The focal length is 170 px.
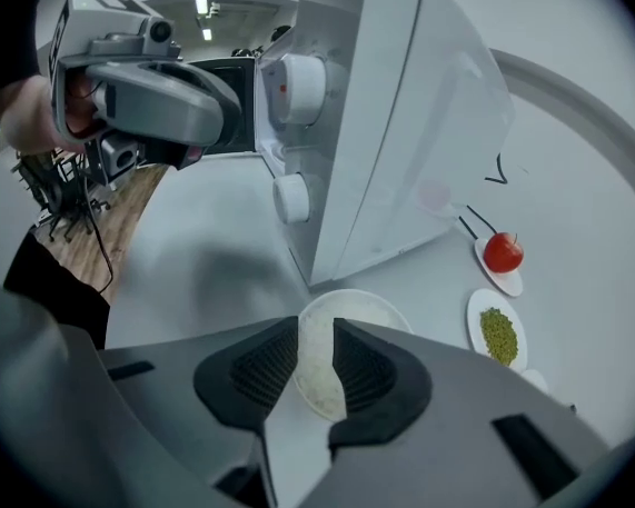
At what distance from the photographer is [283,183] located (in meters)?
0.110

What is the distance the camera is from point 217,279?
180 millimetres

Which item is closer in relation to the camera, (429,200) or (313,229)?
(313,229)

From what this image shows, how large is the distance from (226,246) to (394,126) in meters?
0.224

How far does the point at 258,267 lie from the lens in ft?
0.654

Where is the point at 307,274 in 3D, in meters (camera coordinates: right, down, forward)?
(-0.010, 0.020, 0.163)

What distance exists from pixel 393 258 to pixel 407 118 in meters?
0.201

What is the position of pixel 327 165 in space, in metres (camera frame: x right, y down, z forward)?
(0.005, -0.046, 0.080)

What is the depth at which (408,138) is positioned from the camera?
76 mm

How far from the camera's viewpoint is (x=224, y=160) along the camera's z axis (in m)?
0.377

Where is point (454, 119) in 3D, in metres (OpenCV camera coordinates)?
(0.096, -0.092, 0.076)

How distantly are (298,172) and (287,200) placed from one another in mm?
25

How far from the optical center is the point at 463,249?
0.928 feet

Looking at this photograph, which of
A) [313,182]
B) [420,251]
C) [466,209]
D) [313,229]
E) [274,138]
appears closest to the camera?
[313,182]

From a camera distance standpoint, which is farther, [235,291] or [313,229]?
[235,291]

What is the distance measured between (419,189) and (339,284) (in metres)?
0.133

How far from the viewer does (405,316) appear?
0.182 meters

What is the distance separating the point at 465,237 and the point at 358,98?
42.1 cm

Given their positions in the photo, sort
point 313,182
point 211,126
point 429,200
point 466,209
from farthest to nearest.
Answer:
1. point 466,209
2. point 429,200
3. point 313,182
4. point 211,126

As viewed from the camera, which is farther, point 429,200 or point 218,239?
point 218,239

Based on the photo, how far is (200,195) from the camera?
0.273 metres

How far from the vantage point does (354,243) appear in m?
0.141

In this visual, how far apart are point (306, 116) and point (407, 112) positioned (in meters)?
0.053
